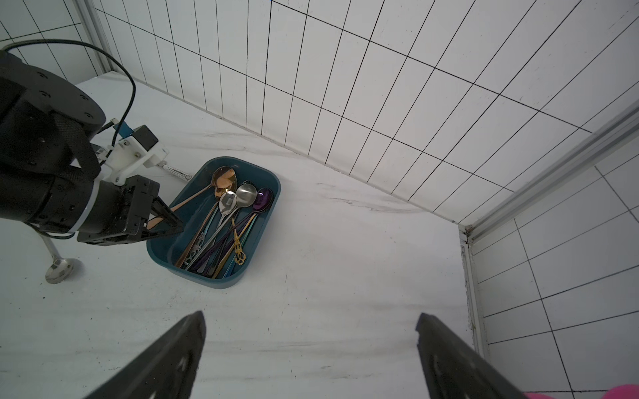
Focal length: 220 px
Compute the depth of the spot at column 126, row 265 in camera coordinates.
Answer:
The distance from the camera to the spot at column 126, row 265 is 14.9in.
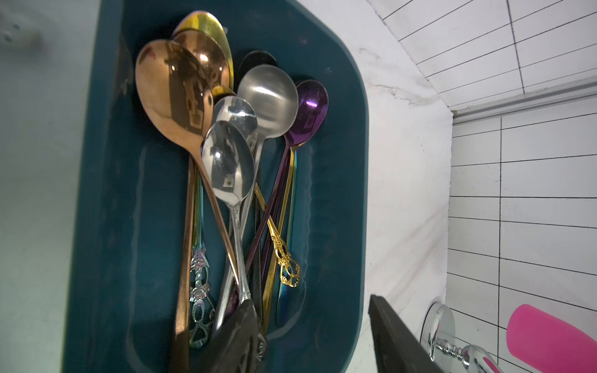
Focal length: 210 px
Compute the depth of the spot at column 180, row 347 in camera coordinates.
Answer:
The distance from the camera to the spot at column 180, row 347 is 5.2in.
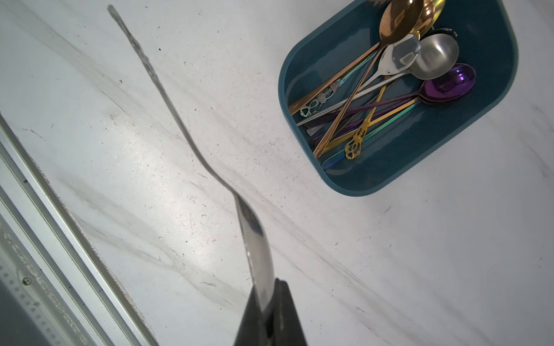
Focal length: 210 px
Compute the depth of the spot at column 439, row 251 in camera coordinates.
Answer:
The distance from the camera to the spot at column 439, row 251 is 12.7in.
